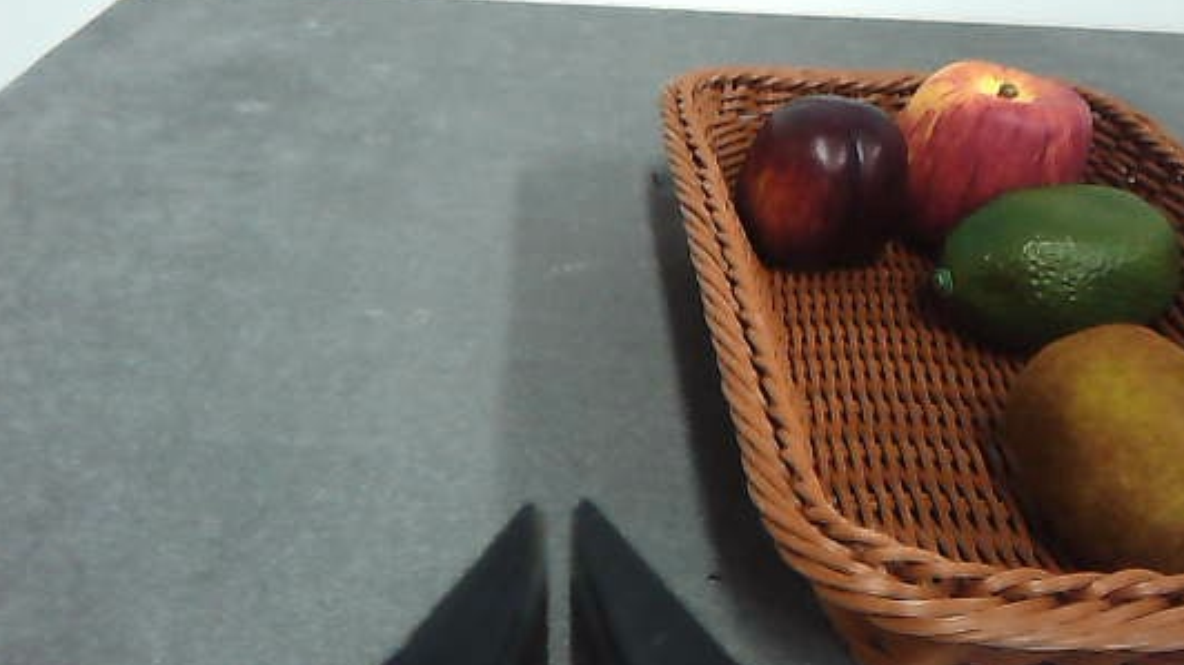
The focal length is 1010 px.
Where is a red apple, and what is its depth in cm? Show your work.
Pixel: (993, 139)
Edge pixels: (907, 167), (1077, 95)
Size in pixels = sqrt((1077 - 907)^2 + (167 - 95)^2) = 185 px
Actual size ≈ 6.7 cm
Depth = focal length * actual size / size in pixels = 1010 * 6.7 / 185 = 36.6 cm
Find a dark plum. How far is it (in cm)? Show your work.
Pixel: (822, 179)
Edge pixels: (822, 96), (822, 268)
Size in pixels = 268 - 96 = 172 px
Actual size ≈ 6.5 cm
Depth = focal length * actual size / size in pixels = 1010 * 6.5 / 172 = 38.2 cm
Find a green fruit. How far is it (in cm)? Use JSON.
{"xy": [1060, 261], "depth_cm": 32.6}
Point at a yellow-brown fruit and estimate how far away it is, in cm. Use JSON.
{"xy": [1133, 445], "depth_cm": 24.9}
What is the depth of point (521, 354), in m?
0.354
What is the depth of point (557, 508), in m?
0.290
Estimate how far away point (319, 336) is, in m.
0.356
